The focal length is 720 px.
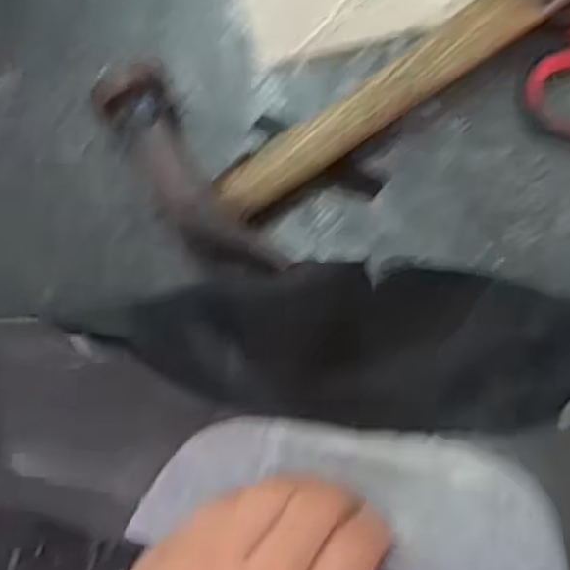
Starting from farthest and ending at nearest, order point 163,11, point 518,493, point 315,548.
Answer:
point 163,11 → point 518,493 → point 315,548

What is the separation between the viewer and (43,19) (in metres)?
0.351

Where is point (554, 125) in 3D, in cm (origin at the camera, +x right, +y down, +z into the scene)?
(12.3, -7.3, 31.2)

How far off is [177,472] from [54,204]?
134 mm

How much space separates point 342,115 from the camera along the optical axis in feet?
0.989

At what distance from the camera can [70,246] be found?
13.29 inches

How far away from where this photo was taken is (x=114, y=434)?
0.291m

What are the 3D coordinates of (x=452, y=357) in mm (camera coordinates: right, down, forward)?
(71, 30, 302)

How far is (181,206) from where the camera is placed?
0.310 meters

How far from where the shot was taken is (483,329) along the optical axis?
299 millimetres

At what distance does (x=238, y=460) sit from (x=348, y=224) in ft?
0.351

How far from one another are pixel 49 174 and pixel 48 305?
0.061 m

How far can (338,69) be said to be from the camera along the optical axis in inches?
13.03

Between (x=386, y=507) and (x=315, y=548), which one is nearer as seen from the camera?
(x=315, y=548)

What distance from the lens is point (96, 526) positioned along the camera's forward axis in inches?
11.11

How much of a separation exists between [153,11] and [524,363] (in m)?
0.238

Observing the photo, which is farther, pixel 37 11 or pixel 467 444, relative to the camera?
pixel 37 11

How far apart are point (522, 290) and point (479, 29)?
114 millimetres

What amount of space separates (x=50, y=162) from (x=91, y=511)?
0.156 m

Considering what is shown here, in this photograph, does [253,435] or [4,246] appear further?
[4,246]

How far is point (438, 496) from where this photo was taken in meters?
0.291

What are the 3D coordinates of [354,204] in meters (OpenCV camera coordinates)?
(0.031, -0.036, 0.319)

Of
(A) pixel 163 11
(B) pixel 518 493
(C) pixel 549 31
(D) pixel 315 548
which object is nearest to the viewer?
(D) pixel 315 548
